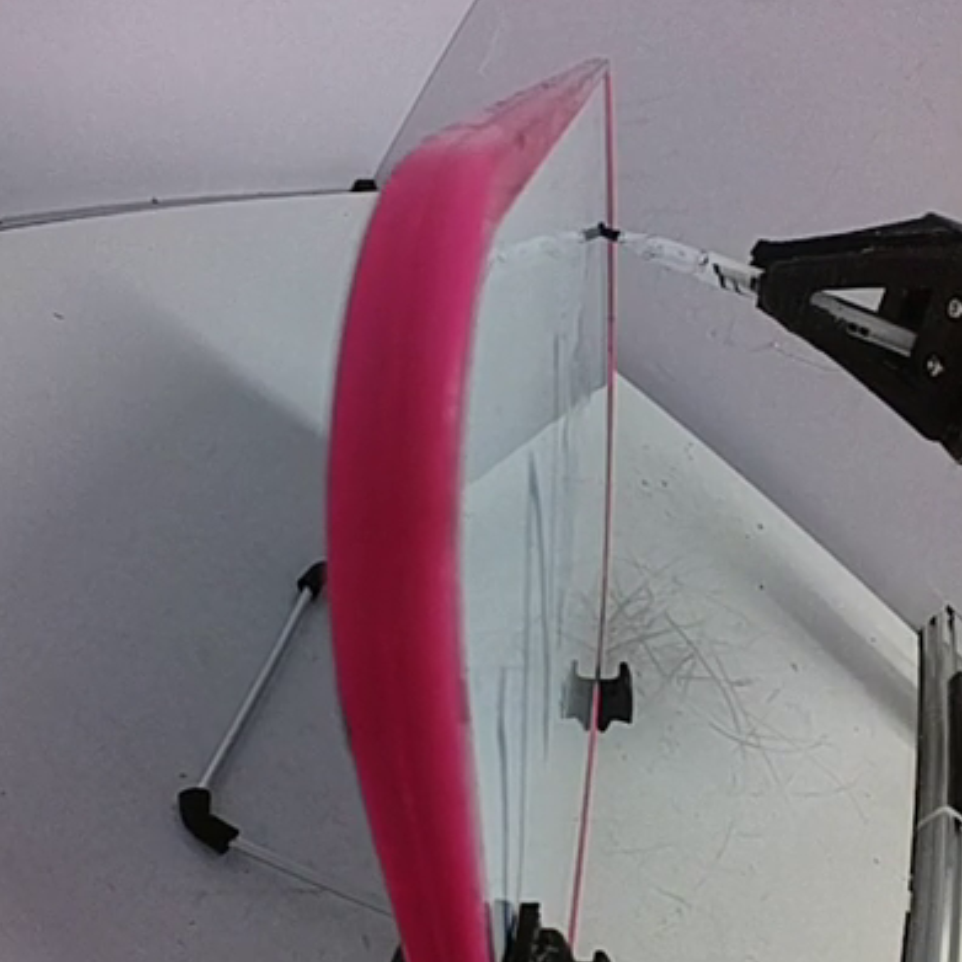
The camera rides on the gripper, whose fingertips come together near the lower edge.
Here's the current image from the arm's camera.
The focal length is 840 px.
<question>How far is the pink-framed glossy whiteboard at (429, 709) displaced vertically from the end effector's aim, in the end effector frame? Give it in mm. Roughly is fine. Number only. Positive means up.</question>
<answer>+59</answer>
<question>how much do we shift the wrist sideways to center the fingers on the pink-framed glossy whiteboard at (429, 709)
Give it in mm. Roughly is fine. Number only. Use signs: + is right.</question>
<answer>-3</answer>
